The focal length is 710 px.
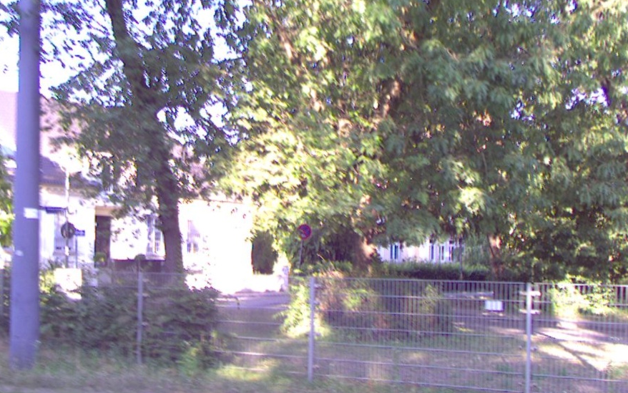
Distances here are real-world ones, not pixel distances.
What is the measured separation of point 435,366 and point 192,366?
3.46 metres

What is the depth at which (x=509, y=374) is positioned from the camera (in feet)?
31.3

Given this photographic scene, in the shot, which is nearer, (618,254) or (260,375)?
(260,375)

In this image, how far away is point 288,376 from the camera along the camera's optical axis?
8.58 metres

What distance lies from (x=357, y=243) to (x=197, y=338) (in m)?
6.91

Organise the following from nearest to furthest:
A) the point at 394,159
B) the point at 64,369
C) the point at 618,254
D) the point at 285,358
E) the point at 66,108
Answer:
the point at 64,369
the point at 66,108
the point at 285,358
the point at 394,159
the point at 618,254

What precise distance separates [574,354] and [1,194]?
1707 centimetres

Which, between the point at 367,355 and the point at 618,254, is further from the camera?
the point at 618,254

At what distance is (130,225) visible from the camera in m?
14.5

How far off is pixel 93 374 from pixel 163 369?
0.89 metres

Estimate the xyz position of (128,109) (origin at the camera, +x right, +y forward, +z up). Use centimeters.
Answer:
(-264, 996, 119)

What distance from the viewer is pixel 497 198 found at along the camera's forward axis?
13.4 m

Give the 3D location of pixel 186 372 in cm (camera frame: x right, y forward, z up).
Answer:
(-158, 851, -209)

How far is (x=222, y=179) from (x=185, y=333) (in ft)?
7.39

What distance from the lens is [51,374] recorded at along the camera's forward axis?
823 centimetres

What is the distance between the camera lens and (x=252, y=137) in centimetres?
1107

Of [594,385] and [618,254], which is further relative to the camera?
[618,254]

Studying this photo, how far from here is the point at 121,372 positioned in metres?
8.46

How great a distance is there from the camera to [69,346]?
32.6ft

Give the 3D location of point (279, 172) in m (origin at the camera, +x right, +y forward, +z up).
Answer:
(-0.54, 10.67, 0.34)

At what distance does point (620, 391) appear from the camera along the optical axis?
28.2ft

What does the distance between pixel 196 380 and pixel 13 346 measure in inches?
100

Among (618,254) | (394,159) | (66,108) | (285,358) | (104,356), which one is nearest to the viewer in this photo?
(66,108)
